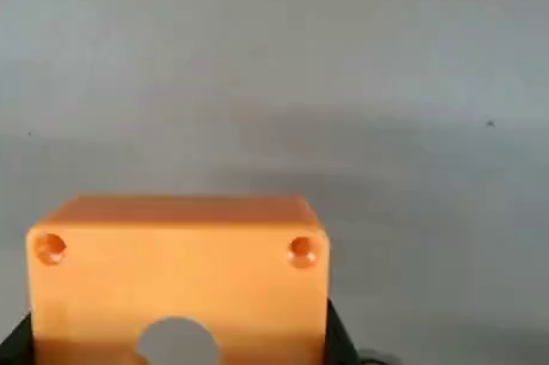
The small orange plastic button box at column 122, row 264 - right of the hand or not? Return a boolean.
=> False
